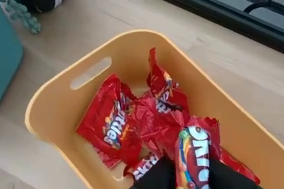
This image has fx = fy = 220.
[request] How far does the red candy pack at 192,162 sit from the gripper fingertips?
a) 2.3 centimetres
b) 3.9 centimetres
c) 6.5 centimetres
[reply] a) 2.3 centimetres
